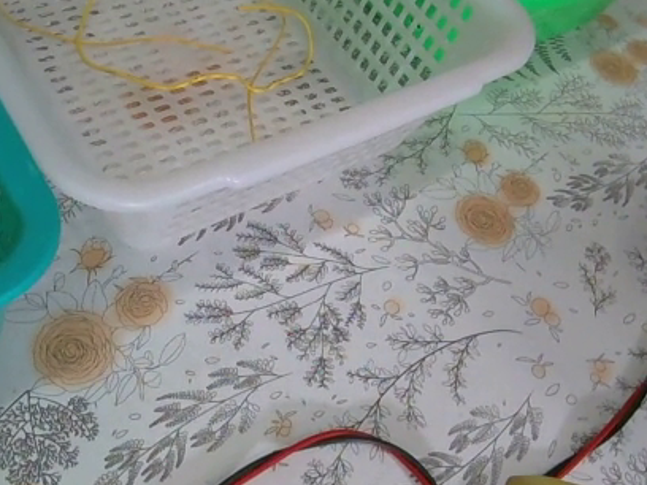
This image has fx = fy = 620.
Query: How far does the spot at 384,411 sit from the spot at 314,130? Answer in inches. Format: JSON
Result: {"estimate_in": 5.8}
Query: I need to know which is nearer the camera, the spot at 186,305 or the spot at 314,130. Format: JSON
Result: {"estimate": "spot at 314,130"}
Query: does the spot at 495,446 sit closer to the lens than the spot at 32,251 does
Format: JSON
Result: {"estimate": false}
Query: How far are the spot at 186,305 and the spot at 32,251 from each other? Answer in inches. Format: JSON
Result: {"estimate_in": 4.9}
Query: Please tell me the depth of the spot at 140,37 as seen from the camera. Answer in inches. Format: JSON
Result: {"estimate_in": 16.2}
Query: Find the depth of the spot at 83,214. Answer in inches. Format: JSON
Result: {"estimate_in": 13.2}
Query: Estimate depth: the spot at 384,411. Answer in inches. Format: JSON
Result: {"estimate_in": 12.5}
